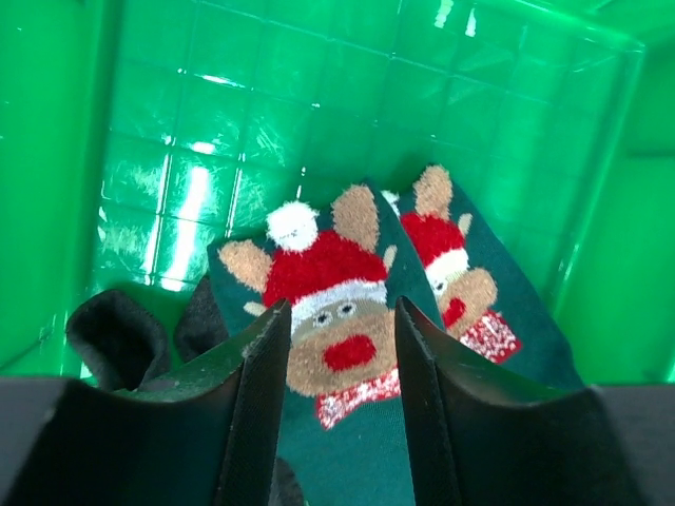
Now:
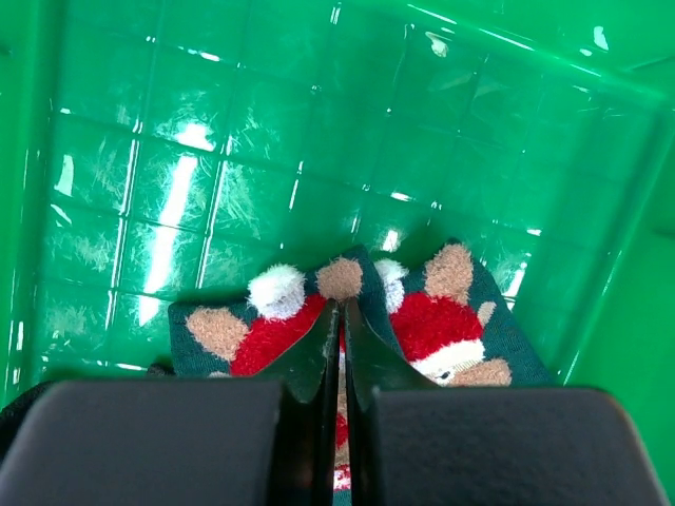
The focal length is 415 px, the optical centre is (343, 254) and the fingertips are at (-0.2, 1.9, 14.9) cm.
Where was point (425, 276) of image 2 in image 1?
[415, 195]
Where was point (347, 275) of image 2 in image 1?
[360, 199]
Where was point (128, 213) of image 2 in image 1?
[174, 143]
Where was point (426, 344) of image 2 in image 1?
[423, 257]
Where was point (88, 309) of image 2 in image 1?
[138, 229]
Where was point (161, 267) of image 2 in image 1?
[201, 191]
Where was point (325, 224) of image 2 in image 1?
[341, 151]
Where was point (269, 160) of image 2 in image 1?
[292, 97]
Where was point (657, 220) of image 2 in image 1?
[630, 145]
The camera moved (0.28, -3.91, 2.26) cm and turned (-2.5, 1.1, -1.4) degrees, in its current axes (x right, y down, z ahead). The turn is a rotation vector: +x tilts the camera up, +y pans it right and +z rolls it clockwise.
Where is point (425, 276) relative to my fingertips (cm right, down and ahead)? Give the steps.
Match in image 1: (415, 195)
Lens distortion: small
Corrected for the turn = (415, 195) rotated by (2.5, -1.1, 1.4) degrees = (409, 178)
Parallax in y = 178 - 276 = -98 px
Pixels from centre = 178 - 254 = -76 px
Depth = (focal length * move down - pixels from centre * move ahead) / parallax = (415 * (-3.91) - (-76) * 2.26) / (-98) = (-1622.65 - (-171.76)) / (-98) = -1450.89 / (-98) = 14.8 cm
Right of the camera = (x - centre x) * depth / focal length = (425 - 343) * 14.8 / 415 = 2.9 cm
Down from the camera = (y - centre y) * depth / focal length = (276 - 254) * 14.8 / 415 = 0.8 cm
From the fingertips = (right, down, depth) - fingertips = (2.9, 0.8, 14.8) - (-0.2, 1.9, 14.9) = (3.1, -1.1, -0.1) cm
Between the fingers? maybe
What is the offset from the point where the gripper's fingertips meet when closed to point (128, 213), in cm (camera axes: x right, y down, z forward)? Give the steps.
Match in image 1: (174, 143)
Lens distortion: small
Corrected for the turn = (174, 143) rotated by (2.5, -1.1, 1.4) degrees = (165, 118)
Parallax in y = 118 - 213 = -95 px
Pixels from centre = 118 - 254 = -136 px
Depth = (focal length * move down - pixels from centre * move ahead) / parallax = (415 * (-3.91) - (-136) * 2.26) / (-95) = (-1622.65 - (-307.36)) / (-95) = -1315.29 / (-95) = 13.8 cm
Right of the camera = (x - centre x) * depth / focal length = (128 - 343) * 13.8 / 415 = -7.1 cm
Down from the camera = (y - centre y) * depth / focal length = (213 - 254) * 13.8 / 415 = -1.4 cm
From the fingertips = (right, down, depth) - fingertips = (-7.1, -1.4, 13.8) - (-0.2, 1.9, 14.9) = (-6.9, -3.3, -1.1) cm
Between the fingers? no
